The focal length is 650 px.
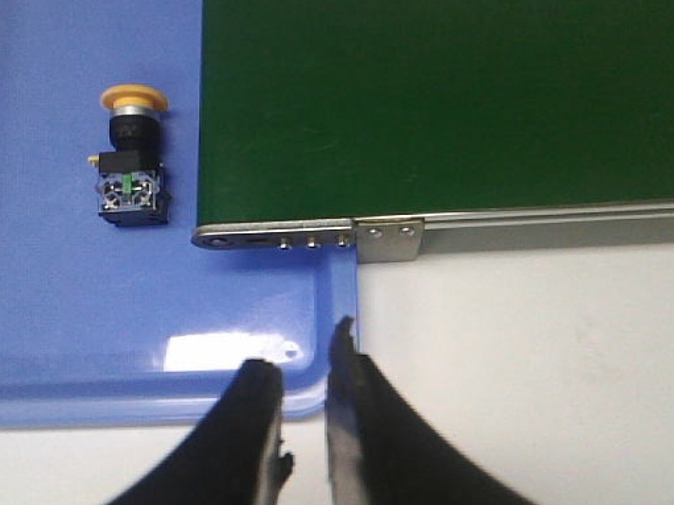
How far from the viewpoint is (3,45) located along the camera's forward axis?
42.2cm

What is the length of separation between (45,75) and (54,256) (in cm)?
12.5

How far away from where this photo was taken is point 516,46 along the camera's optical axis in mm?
328

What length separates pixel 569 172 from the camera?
30.9 centimetres

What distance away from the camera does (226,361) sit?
0.357 m

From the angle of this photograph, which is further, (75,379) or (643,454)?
(75,379)

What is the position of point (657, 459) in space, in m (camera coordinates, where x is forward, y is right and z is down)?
(0.336, 0.160, 0.104)

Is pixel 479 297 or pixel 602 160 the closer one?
pixel 602 160

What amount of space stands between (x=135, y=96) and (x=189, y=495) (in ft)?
1.101

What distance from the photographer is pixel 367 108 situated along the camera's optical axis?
0.324 m

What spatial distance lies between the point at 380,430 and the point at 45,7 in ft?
1.441

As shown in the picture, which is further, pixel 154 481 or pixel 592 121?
pixel 592 121

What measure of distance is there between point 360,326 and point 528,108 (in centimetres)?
14.1

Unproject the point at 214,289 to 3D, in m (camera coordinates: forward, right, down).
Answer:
(0.366, -0.070, 0.021)

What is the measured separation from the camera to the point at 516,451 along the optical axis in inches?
13.38

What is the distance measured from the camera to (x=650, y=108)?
0.315m

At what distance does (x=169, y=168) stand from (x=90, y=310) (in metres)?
0.096

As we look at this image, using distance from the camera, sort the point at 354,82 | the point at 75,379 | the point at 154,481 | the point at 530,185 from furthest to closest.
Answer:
the point at 75,379 → the point at 354,82 → the point at 530,185 → the point at 154,481

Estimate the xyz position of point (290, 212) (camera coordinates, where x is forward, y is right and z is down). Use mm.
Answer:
(310, -22, -19)

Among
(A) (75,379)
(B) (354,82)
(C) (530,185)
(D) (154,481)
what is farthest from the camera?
(A) (75,379)

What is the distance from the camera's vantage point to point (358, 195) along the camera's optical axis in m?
0.311

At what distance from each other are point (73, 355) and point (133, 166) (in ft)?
0.370

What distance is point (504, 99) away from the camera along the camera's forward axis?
32.1cm
